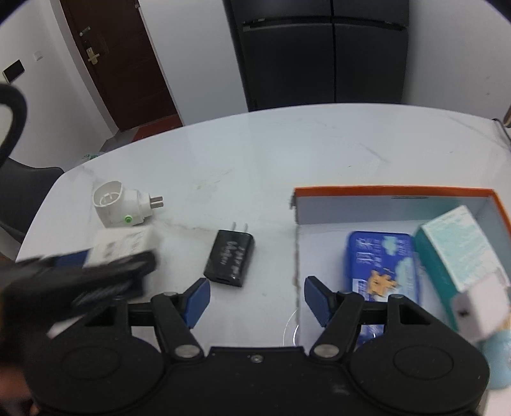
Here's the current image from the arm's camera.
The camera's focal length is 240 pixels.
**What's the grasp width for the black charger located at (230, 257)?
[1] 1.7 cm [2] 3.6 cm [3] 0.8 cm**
2

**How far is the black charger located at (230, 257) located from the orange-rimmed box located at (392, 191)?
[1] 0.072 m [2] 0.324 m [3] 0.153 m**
3

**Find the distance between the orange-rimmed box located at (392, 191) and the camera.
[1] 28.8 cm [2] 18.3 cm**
2

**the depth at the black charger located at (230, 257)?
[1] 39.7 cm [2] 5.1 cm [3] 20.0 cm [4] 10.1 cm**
3

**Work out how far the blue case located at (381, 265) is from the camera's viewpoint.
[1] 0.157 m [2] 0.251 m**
1

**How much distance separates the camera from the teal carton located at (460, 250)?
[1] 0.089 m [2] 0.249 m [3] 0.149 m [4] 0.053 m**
3

